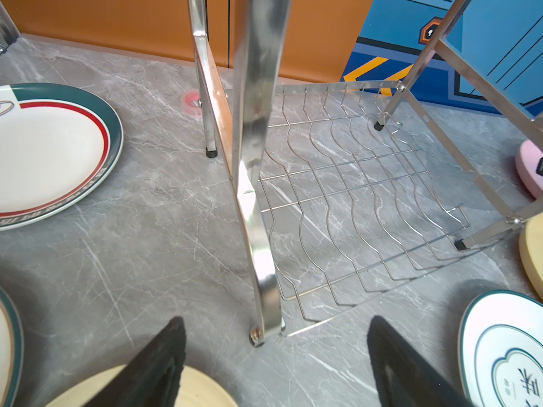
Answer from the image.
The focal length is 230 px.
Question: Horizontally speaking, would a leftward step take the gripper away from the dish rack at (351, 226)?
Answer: yes

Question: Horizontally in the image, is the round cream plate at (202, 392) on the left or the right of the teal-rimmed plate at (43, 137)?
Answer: right

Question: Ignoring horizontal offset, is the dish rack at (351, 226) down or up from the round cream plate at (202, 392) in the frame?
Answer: up

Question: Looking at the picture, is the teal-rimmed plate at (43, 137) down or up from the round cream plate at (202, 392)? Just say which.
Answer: up

